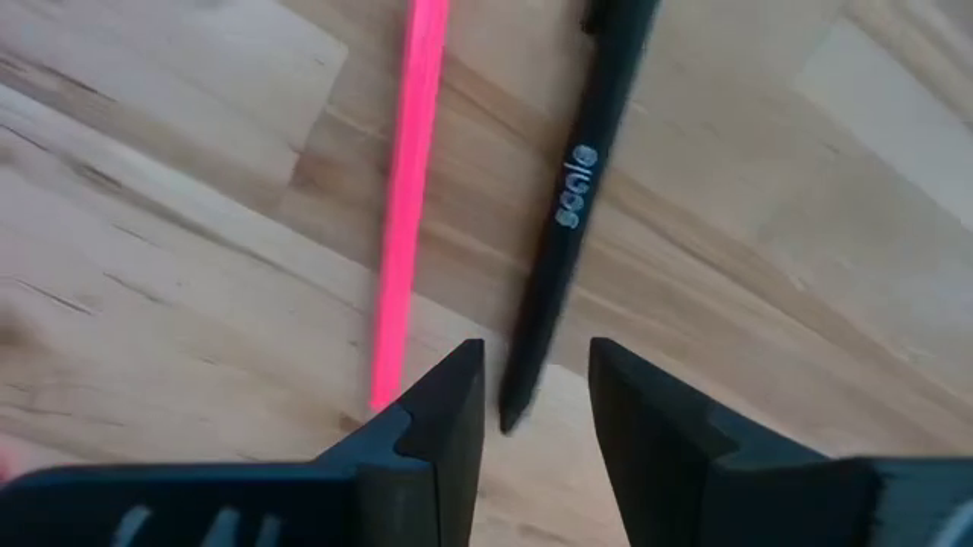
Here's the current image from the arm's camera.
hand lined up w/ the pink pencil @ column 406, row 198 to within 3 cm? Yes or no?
no

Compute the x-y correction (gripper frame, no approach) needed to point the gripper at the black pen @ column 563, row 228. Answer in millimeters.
right by 5, up by 25

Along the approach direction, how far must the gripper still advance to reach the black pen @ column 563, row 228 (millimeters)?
16

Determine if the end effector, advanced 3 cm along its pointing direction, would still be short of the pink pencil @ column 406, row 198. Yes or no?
no

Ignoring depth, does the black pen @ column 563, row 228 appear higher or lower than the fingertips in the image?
higher

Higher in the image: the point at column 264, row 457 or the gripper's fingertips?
the gripper's fingertips

